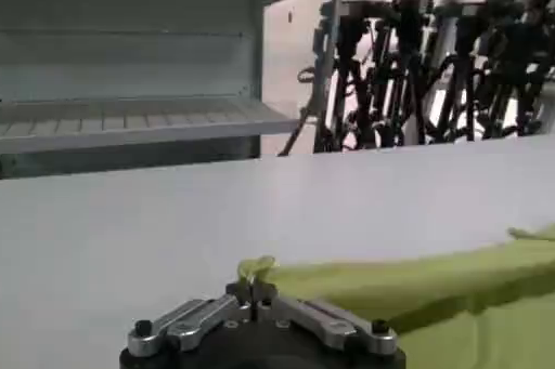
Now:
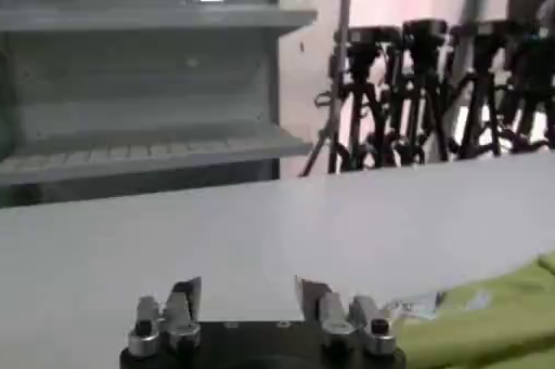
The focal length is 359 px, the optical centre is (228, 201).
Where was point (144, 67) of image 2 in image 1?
[119, 31]
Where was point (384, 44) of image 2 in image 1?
[373, 20]
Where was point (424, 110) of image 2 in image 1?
[406, 91]
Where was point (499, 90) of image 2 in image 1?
[476, 74]
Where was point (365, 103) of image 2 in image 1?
[351, 81]
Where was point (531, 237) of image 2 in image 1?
[537, 226]
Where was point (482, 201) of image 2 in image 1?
[482, 187]
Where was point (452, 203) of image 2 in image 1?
[452, 188]
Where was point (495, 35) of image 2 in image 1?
[479, 17]
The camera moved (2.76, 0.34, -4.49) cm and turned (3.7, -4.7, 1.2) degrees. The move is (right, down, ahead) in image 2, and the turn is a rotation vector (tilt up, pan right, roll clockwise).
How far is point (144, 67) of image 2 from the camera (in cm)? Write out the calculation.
Match in image 1: (119, 31)
Lens distortion: small
With the camera's turn undone = (119, 31) rotated by (-3.7, 4.7, -1.2) degrees = (150, 64)
Parallax in x = 150 - 144 = 6 px, too small to triangulate
Depth: about 123.2 cm
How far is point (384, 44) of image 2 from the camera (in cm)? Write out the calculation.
Match in image 1: (373, 20)
Lens distortion: small
With the camera's turn undone = (373, 20) rotated by (-3.7, 4.7, -1.2) degrees = (400, 39)
Parallax in x = 400 - 384 = 16 px
Pixels from centre = 400 - 228 = 172 px
Depth = (focal length * move right - pixels from centre * move ahead) / parallax = (359 * 2.76 - 172 * (-4.49)) / 16 = (990.84 - (-772.28)) / 16 = 1763.12 / 16 = 110.2 cm
